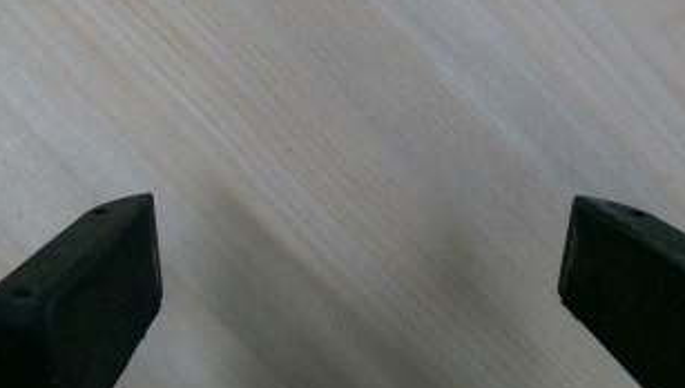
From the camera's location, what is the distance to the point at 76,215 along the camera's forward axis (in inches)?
4.48

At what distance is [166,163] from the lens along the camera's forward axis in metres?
0.116

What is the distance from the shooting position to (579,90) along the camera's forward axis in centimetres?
12.6

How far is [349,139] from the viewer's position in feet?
0.395

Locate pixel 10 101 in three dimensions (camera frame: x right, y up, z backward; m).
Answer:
(-0.081, 0.023, -0.113)

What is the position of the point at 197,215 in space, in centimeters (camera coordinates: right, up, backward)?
(-3.5, -0.5, -11.7)

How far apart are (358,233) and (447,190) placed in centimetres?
2.5

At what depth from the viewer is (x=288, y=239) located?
0.119m

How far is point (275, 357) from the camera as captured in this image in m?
0.118

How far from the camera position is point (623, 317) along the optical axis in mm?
80

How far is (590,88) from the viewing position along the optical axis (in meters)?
0.126

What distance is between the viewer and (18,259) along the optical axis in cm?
11.2

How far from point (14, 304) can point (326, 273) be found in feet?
0.239

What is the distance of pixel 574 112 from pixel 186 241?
102mm

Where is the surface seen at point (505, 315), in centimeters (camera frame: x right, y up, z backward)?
(4.0, -3.0, -12.3)

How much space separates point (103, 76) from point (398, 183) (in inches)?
3.03

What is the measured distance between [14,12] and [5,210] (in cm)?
4.9

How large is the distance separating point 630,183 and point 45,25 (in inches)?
5.96
